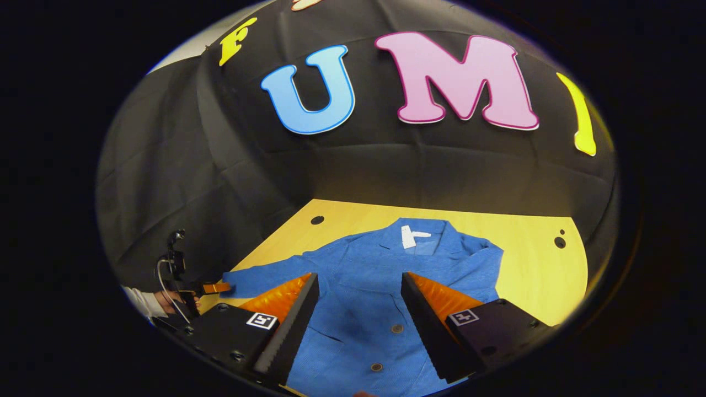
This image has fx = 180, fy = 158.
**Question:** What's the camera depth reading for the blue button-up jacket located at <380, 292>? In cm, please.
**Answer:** 32.6

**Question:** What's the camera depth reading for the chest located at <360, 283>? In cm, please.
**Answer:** 36.3

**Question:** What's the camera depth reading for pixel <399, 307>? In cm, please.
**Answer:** 27.9

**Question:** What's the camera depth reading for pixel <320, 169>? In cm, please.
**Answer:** 64.0

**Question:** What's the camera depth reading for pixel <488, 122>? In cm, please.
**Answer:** 28.1

